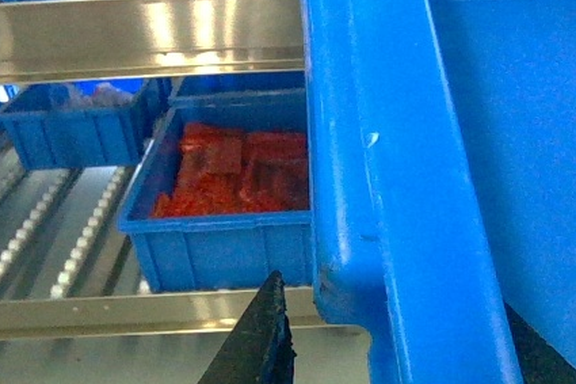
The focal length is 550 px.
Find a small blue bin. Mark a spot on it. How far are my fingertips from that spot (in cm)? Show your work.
Where the fingertips would meet: pixel (355, 291), depth ≈ 10.0 cm
Small blue bin: pixel (49, 136), depth ≈ 131.1 cm
Forward = object depth - fingertip depth = 131.1 - 10.0 = 121.1 cm
Right of the fingertips ≈ -62.8 cm
Down from the fingertips ≈ -9.9 cm
Total distance = sqrt(forward^2 + right^2 + down^2) = sqrt(121.1^2 + (-62.8)^2 + (-9.9)^2) = 136.8 cm
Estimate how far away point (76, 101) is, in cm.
132.0
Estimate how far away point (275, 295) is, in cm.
9.2
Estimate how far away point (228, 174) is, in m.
1.138
